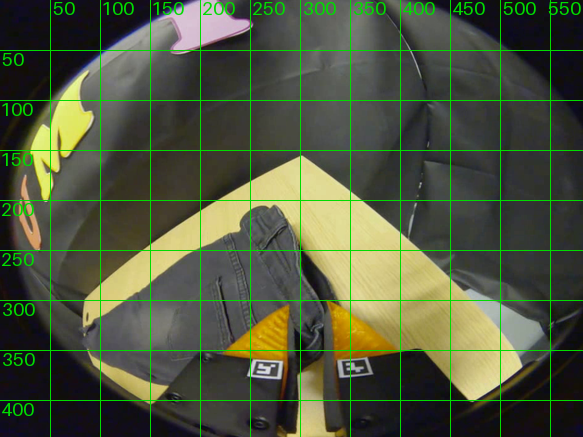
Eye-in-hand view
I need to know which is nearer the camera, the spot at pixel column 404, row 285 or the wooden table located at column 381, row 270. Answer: The nearer one is the spot at pixel column 404, row 285.
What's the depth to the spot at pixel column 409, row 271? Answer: The spot at pixel column 409, row 271 sits about 14.5 cm away.
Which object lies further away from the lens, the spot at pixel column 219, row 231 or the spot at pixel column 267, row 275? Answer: The spot at pixel column 219, row 231, by depth.
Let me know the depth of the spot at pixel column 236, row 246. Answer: It's about 24.4 cm away.
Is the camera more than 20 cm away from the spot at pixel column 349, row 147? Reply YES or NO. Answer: YES
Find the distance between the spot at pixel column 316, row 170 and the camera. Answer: Somewhere near 34.6 cm.
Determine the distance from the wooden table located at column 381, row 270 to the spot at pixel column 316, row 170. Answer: 24.3 cm or so.
